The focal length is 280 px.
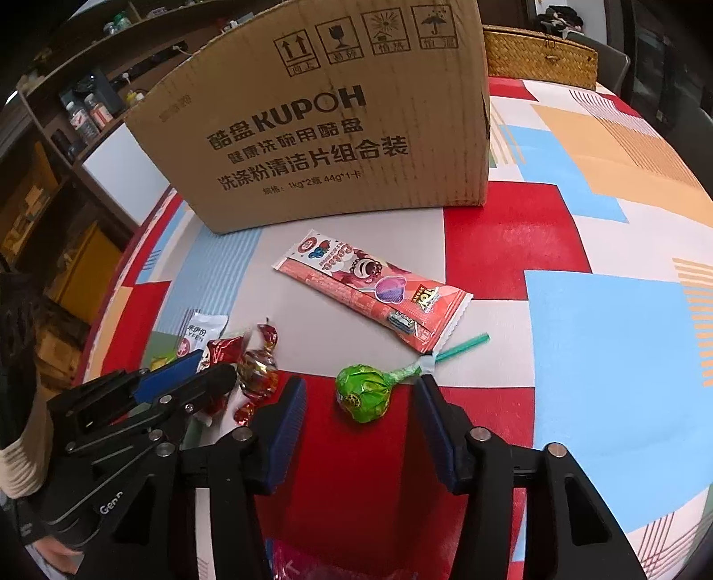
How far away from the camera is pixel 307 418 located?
13.3cm

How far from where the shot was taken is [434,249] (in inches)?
6.28

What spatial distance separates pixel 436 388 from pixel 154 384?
156mm

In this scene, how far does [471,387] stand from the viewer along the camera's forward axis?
118 mm

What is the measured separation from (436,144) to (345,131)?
0.049 m

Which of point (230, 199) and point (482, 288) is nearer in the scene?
point (482, 288)

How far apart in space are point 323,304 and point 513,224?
13.2 centimetres

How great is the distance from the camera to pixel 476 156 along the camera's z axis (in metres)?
0.127

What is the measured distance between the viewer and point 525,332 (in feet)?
0.398

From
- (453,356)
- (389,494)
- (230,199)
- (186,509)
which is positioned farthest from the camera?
(230,199)

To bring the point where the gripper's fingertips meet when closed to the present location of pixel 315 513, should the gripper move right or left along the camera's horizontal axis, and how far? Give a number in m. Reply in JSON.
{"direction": "left", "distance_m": 0.023}

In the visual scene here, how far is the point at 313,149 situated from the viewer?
0.140 meters

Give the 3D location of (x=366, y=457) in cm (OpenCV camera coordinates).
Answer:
(0.3, 7.1, 11.6)

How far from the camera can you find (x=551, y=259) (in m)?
0.134

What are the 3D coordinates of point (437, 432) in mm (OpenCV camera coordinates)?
(25, 40, 80)

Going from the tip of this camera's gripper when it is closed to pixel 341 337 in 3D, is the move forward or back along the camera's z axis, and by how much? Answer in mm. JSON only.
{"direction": "forward", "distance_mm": 20}

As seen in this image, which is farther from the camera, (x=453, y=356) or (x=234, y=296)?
(x=234, y=296)

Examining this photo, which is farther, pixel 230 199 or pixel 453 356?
pixel 230 199

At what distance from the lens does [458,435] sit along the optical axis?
74 mm

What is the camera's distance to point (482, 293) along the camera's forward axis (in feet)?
0.453

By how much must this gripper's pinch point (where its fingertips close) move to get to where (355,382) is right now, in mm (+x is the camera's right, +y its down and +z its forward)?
(-3, -5, -15)

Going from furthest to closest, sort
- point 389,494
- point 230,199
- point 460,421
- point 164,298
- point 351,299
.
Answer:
point 164,298, point 230,199, point 351,299, point 389,494, point 460,421

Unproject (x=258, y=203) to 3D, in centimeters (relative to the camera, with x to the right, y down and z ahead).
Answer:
(-7.6, -7.8, 18.6)

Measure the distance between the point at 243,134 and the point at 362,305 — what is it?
12.5 cm

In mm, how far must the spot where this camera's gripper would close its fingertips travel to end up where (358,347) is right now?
21

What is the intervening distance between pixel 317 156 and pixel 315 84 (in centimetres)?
4.8

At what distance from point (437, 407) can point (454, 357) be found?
0.044 m
